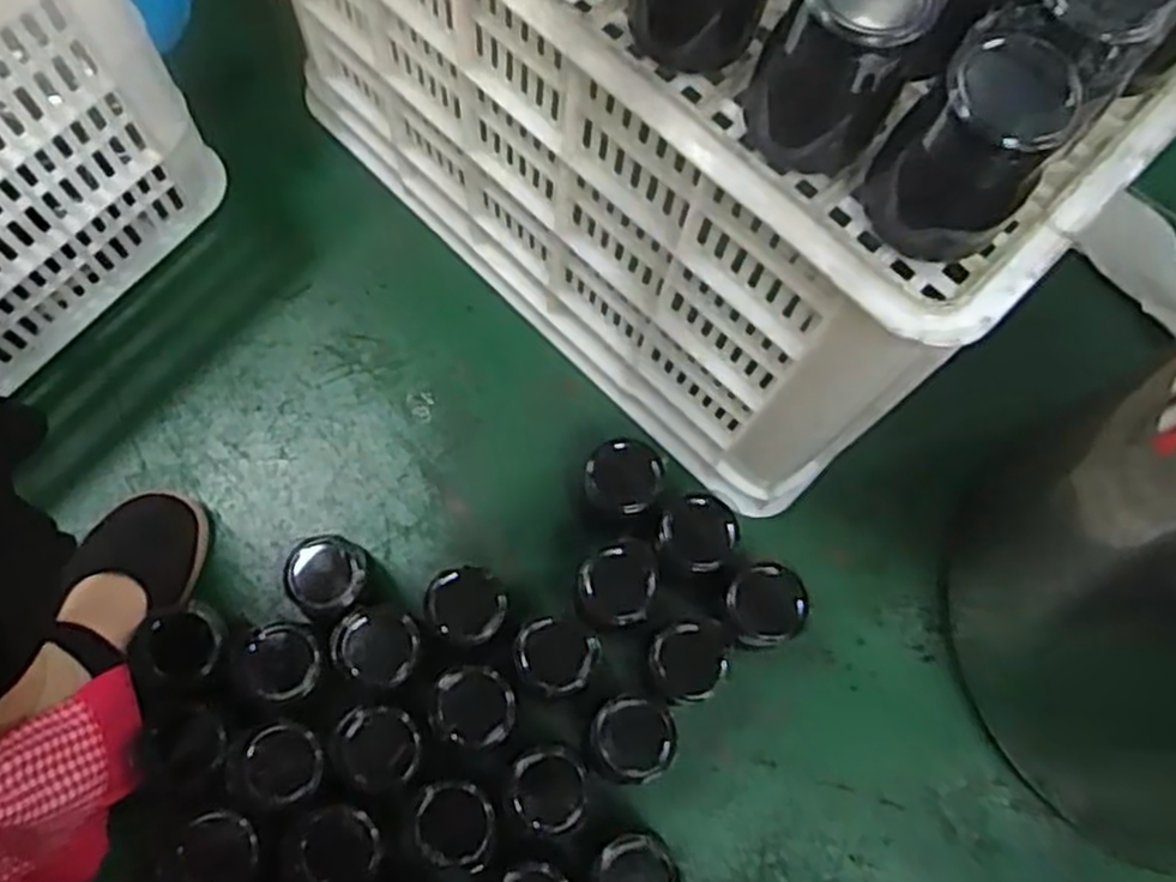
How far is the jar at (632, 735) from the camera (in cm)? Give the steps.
Opposite edges: (587, 740), (677, 740)
Actual size ≈ 6.6 cm
Apparent size = 677 - 587 = 90 px
Focal length ≈ 910 px
Distance from the camera = focal length · actual size / apparent size = 910 · 6.6 / 90 = 66.7 cm
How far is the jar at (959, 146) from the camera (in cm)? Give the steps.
Opposite edges: (1054, 38), (889, 245)
Actual size ≈ 12.1 cm
Apparent size = √((1054 - 889)² + (245 - 38)²) = 265 px
Distance from the camera = focal length · actual size / apparent size = 910 · 12.1 / 265 = 41.6 cm
